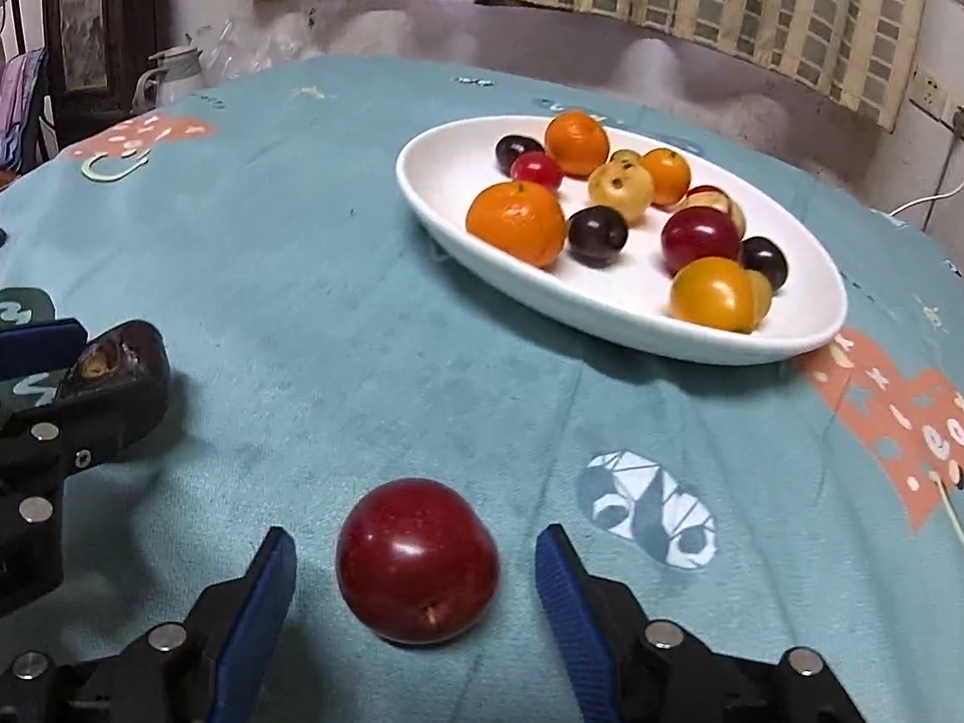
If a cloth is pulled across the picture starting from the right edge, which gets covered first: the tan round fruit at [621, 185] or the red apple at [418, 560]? The tan round fruit
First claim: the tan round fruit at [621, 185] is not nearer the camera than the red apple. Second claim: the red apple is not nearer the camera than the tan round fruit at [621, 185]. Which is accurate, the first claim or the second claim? The first claim
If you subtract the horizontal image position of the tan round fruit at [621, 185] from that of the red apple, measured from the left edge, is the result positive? No
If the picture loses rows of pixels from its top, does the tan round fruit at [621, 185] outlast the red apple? No
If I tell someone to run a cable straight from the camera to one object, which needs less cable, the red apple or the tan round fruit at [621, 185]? The red apple
